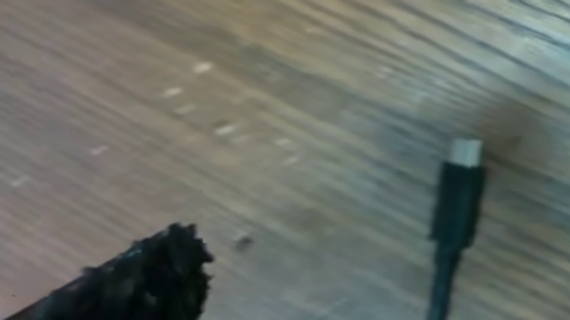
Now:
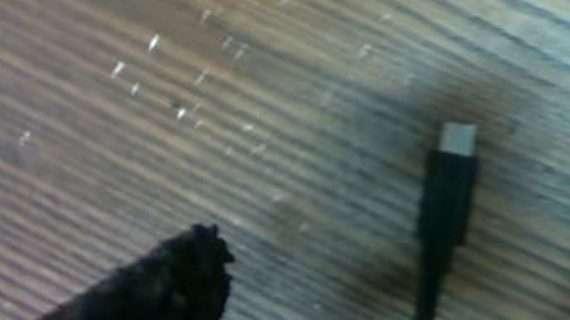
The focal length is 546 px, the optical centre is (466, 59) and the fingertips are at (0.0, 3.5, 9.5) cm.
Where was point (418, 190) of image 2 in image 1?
[431, 198]
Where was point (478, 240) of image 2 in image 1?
[485, 243]
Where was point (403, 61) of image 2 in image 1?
[416, 81]
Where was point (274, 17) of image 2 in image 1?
[302, 44]
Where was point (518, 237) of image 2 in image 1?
[521, 241]
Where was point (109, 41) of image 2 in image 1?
[163, 67]
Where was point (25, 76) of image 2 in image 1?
[97, 97]
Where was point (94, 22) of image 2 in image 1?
[150, 52]
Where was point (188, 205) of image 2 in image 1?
[229, 212]
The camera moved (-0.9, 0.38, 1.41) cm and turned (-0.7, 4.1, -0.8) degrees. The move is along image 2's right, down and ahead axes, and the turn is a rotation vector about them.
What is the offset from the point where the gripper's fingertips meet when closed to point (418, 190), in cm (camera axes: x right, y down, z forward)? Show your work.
In image 1: (431, 198)
Lens distortion: small
With the camera's turn undone = (431, 198) rotated by (0.7, -4.1, 0.8) degrees = (390, 191)
Shift in x = 390 - 418 = -28 px
Pixels from centre = 390 - 466 = -76 px
Depth = (focal length × move right - pixels from centre × move ahead) / shift = (546 × (-0.9) - (-76) × 1.41) / (-28) = (-491.4 - (-107.16)) / (-28) = -384.24 / (-28) = 13.7 cm
Right of the camera = (x - centre x) × depth / focal length = (418 - 466) × 13.7 / 546 = -1.2 cm
Down from the camera = (y - centre y) × depth / focal length = (190 - 59) × 13.7 / 546 = 3.3 cm
Offset = (right, down, depth) - fingertips = (-1.2, 3.3, 13.7) - (0.0, 3.5, 9.5) = (-1.2, -0.2, 4.2) cm
Between the fingers? no
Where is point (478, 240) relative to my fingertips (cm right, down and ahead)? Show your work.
In image 1: (485, 243)
Lens distortion: small
With the camera's turn undone = (485, 243) rotated by (0.7, -4.1, 0.8) degrees = (443, 236)
Shift in x = 443 - 478 = -35 px
Pixels from centre = 443 - 466 = -23 px
Depth = (focal length × move right - pixels from centre × move ahead) / shift = (546 × (-0.9) - (-23) × 1.41) / (-35) = (-491.4 - (-32.43)) / (-35) = -458.97 / (-35) = 13.1 cm
Right of the camera = (x - centre x) × depth / focal length = (478 - 466) × 13.1 / 546 = 0.3 cm
Down from the camera = (y - centre y) × depth / focal length = (240 - 59) × 13.1 / 546 = 4.3 cm
Offset = (right, down, depth) - fingertips = (0.3, 4.3, 13.1) - (0.0, 3.5, 9.5) = (0.3, 0.8, 3.6) cm
Between the fingers? no
